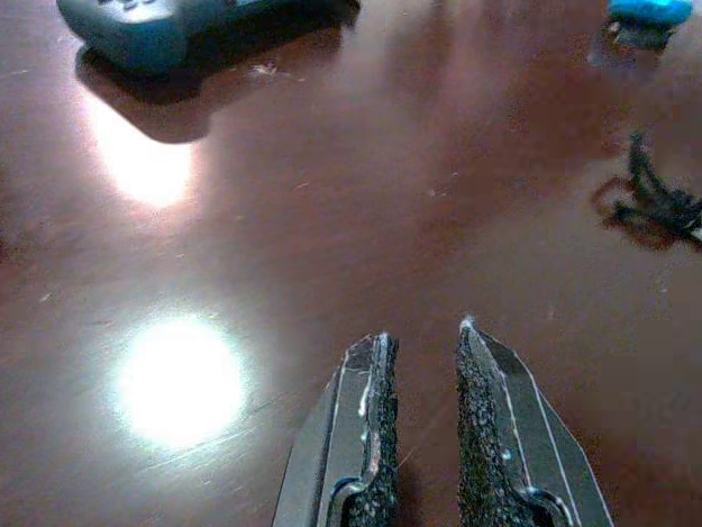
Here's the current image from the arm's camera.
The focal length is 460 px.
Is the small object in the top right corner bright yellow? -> No, the object in the top right corner is bright blue.
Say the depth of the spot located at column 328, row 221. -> 20.2 cm
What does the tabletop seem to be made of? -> Polished wood
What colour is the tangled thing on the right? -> Black
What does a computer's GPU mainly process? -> Graphics
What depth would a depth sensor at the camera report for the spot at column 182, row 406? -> 13.9 cm
